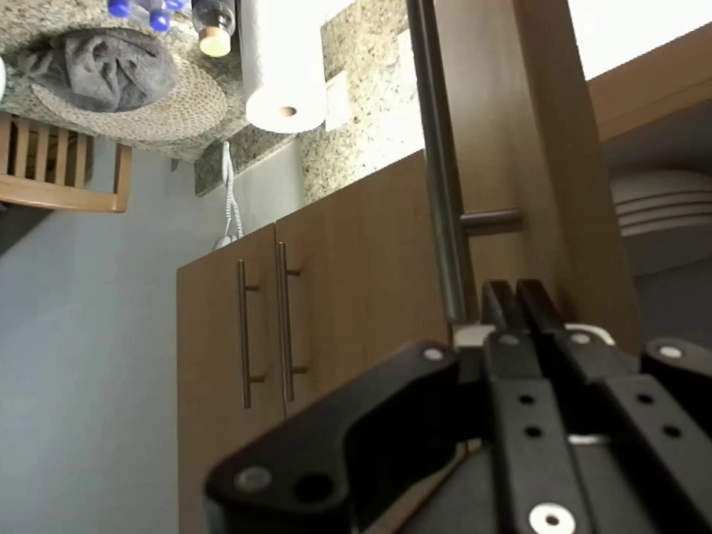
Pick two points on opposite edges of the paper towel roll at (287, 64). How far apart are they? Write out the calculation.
Physical span ≈ 14.8 cm
Opposite edges: (242, 68), (322, 62)
Span in pixels = √((322 - 242)² + (68 - 62)²) = 80 px
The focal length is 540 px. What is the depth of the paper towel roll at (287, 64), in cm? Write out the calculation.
Depth = focal length × physical span / span in pixels = 540 × 14.8 / 80 = 99.9 cm
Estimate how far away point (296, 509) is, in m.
0.084
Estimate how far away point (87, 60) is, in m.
0.986
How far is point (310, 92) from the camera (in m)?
1.020
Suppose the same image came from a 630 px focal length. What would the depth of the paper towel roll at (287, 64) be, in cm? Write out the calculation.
Depth = focal length × physical span / span in pixels = 630 × 14.8 / 80 = 116.5 cm
